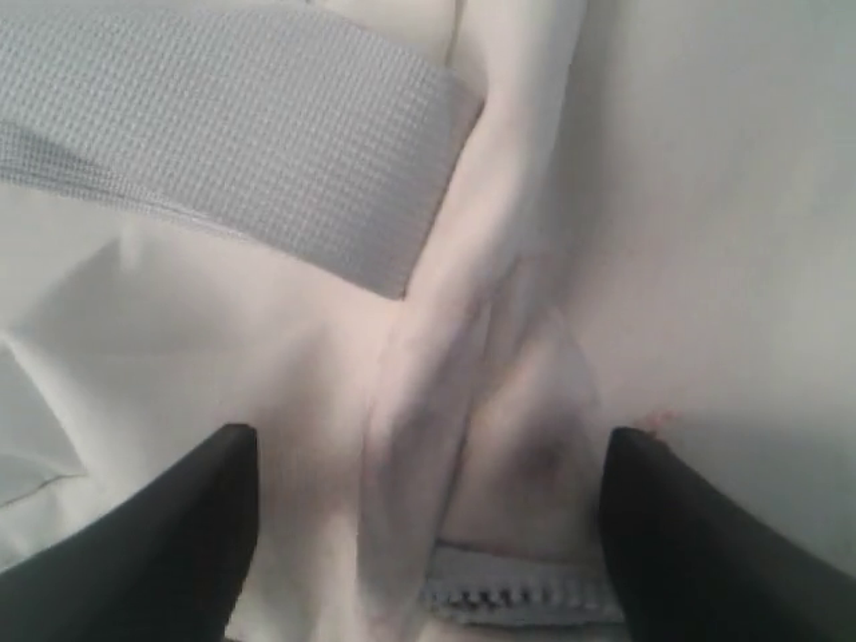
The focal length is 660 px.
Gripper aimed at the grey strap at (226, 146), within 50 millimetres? Nope.
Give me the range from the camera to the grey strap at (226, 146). 107 millimetres.
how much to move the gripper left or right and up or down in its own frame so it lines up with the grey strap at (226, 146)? Left: 34 millimetres, then up: 56 millimetres.
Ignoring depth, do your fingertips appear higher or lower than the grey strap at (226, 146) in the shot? Lower.
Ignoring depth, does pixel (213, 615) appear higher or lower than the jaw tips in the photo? Lower.
